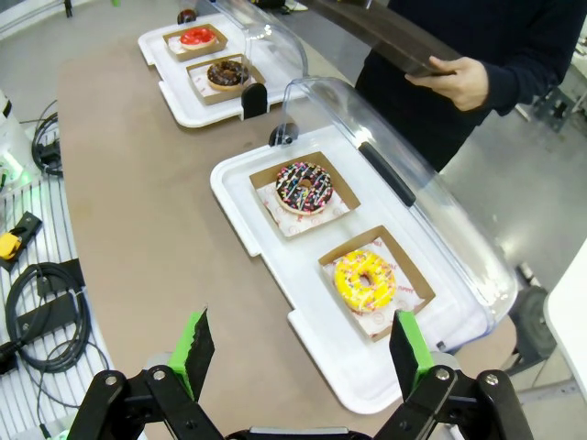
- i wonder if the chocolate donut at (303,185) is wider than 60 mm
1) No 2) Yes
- 2)
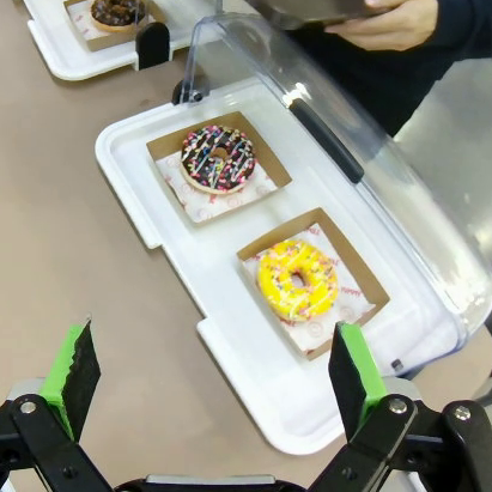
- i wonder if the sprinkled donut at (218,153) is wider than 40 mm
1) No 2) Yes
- 2)
